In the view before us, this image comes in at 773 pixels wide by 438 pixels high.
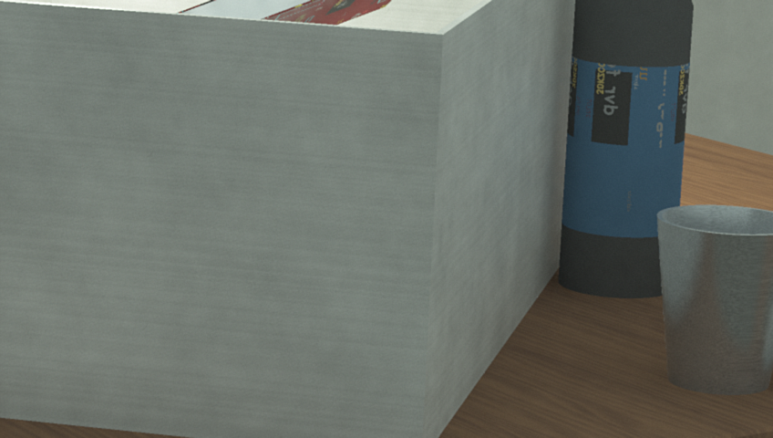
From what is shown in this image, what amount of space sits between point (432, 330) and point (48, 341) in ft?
0.66

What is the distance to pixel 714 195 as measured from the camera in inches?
87.55

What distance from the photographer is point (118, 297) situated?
1.51 meters

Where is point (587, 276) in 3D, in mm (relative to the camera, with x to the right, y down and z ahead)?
(129, 37, 1876)

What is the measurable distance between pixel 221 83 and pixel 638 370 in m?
0.35

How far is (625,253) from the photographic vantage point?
186.6 cm

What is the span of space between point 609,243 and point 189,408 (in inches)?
17.27

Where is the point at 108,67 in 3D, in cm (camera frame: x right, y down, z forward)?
(-14.2, -7.7, 148.5)

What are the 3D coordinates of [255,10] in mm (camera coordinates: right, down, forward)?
(-80, -128, 1793)

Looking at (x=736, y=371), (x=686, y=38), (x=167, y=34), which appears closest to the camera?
(x=167, y=34)

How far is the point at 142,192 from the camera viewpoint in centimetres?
149.4

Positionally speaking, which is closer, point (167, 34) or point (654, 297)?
point (167, 34)

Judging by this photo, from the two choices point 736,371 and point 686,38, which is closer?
point 736,371

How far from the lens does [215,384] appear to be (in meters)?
1.51

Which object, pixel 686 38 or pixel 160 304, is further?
pixel 686 38

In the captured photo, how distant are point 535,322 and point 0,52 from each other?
44.4cm

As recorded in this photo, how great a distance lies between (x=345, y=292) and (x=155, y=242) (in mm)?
102

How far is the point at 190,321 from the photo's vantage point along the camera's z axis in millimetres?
1502

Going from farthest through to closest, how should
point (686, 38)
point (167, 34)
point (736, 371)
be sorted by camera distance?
point (686, 38) → point (736, 371) → point (167, 34)

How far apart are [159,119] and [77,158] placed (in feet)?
0.16

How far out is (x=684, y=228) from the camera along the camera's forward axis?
162.8 cm

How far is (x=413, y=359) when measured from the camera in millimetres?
1481

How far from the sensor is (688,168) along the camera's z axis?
7.647ft
